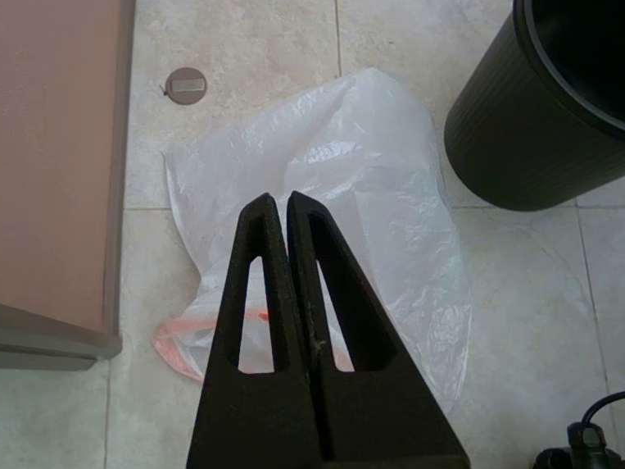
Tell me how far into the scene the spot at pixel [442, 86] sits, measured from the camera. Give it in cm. 81.9
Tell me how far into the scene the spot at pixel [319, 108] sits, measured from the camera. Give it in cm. 65.2
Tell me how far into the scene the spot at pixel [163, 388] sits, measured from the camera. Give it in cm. 63.2
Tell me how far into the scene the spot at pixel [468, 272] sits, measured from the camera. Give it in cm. 73.4
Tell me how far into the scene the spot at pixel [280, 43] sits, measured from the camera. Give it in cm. 80.0
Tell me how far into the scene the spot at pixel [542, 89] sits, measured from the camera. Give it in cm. 50.0
